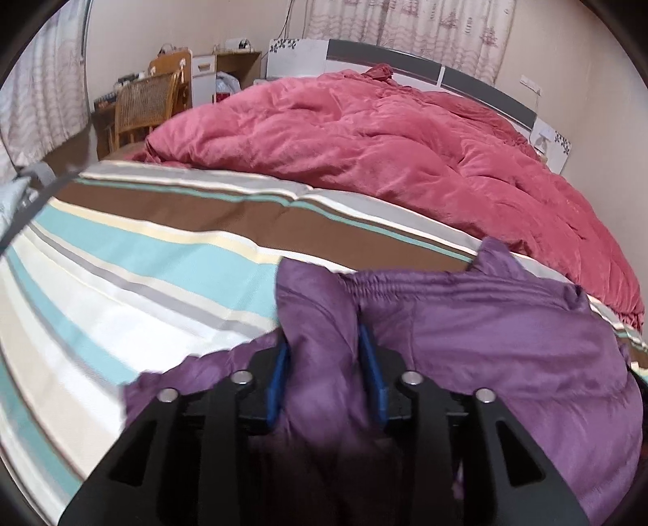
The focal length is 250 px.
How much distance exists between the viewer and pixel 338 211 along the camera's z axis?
0.22 m

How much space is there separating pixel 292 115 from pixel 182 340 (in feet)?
1.65

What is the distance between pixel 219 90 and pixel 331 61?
0.91 metres

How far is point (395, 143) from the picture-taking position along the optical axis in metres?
0.37

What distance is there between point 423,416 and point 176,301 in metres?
0.15

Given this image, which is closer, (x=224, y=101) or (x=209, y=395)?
(x=209, y=395)

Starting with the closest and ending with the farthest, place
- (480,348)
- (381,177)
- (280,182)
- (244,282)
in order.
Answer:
1. (480,348)
2. (244,282)
3. (280,182)
4. (381,177)

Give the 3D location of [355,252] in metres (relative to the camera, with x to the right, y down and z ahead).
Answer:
(0.024, -0.015, 0.189)

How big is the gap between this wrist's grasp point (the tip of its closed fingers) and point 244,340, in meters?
0.04

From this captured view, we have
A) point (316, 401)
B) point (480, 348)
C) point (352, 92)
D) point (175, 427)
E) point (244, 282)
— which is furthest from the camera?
point (352, 92)

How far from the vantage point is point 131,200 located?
0.21m

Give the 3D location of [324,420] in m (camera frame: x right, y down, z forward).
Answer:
(0.000, 0.055, 0.081)

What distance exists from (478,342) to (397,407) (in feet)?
0.27

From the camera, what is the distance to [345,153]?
340 mm

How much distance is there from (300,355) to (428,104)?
148.6 cm

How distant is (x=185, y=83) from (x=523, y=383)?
1.88 m

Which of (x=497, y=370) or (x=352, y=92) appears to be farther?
(x=352, y=92)

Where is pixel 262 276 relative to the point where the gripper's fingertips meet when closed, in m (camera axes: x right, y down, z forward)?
(-0.041, -0.031, 0.032)

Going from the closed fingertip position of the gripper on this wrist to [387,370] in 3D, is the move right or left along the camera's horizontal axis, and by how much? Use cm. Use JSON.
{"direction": "right", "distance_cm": 2.3}

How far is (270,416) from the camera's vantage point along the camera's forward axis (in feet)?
0.20

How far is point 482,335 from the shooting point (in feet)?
0.39

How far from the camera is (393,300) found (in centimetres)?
13.9

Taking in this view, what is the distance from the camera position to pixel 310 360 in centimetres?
9.9

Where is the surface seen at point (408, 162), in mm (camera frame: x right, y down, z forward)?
(131, -167, 342)

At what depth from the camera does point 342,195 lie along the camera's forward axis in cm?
24.5

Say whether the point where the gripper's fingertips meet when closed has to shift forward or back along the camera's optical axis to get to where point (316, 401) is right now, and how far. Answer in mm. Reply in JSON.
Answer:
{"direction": "back", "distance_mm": 46}
